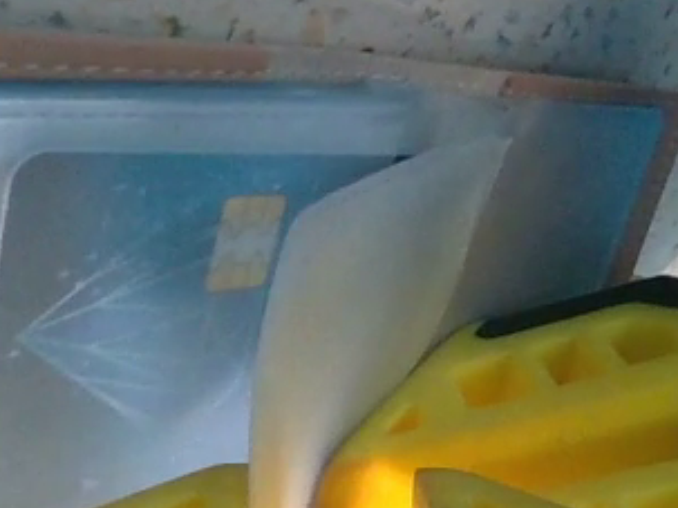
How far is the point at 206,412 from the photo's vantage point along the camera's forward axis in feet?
0.324

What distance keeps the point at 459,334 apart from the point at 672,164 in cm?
6.3

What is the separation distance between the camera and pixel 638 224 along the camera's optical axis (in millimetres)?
171

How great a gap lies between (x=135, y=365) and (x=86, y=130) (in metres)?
0.027

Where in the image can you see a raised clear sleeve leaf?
(359,265)

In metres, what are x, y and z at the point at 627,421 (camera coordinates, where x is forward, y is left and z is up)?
(0.121, -0.039, -0.023)

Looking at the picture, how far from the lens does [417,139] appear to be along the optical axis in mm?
109

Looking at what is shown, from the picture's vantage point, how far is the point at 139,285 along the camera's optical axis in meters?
0.085

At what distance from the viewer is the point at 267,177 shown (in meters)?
0.091

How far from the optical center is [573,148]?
142 mm

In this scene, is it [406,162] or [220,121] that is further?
[406,162]

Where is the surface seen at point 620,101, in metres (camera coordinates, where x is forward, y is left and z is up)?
(0.147, -0.048, 0.026)

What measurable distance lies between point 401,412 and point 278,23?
5.6cm

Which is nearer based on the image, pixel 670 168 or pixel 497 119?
pixel 497 119

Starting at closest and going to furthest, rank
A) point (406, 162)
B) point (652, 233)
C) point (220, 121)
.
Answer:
point (220, 121)
point (406, 162)
point (652, 233)

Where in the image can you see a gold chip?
[247,242]

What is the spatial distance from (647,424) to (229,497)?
0.067m

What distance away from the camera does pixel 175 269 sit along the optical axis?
0.087 m

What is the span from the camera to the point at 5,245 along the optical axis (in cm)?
7.3
